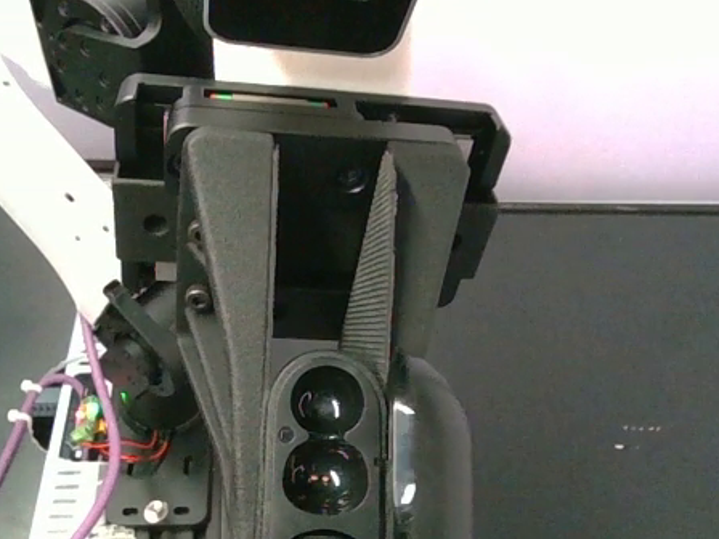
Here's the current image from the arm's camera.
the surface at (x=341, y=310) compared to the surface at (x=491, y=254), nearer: The surface at (x=341, y=310).
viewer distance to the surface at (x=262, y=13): 0.14 m.
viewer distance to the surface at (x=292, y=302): 0.18 m.
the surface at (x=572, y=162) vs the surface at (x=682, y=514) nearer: The surface at (x=682, y=514).
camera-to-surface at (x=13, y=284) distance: 0.60 m.
